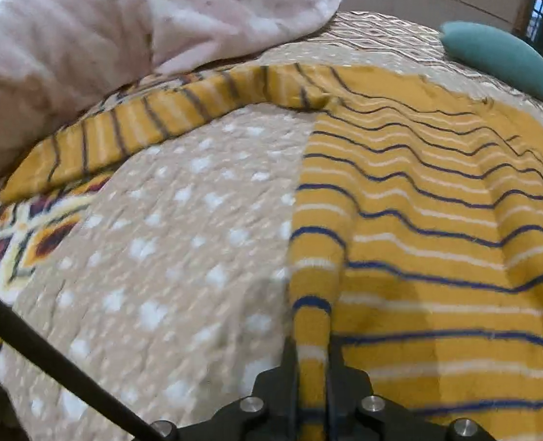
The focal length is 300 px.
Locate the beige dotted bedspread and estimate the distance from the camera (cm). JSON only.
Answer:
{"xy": [169, 252], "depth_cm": 17.2}

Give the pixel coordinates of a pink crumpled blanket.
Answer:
[96, 38]

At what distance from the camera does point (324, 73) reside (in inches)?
14.64

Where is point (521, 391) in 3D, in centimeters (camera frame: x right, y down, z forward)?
(12.1, 8.0, 8.9)

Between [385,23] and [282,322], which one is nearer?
[282,322]

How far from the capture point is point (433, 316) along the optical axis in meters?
0.13

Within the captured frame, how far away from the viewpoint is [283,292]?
0.15m

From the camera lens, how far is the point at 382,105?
0.30m

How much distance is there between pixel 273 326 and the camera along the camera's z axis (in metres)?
0.14

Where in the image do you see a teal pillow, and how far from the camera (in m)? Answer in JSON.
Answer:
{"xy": [505, 57], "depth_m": 0.538}

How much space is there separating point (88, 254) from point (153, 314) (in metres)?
0.07

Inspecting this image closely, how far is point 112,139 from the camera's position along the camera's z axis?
27.7cm

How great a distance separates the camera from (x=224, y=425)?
0.208 ft

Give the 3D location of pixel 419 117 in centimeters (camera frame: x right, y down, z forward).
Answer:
(16.0, -12.2, 29.4)

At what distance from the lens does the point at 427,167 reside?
231 mm

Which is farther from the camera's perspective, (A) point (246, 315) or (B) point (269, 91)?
(B) point (269, 91)

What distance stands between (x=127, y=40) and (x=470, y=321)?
53.3 centimetres

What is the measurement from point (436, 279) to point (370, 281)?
4.4 cm

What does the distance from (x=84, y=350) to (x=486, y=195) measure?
1.000ft

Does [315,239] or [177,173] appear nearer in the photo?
[315,239]

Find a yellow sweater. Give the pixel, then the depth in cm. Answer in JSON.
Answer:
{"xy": [452, 243], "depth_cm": 17.4}
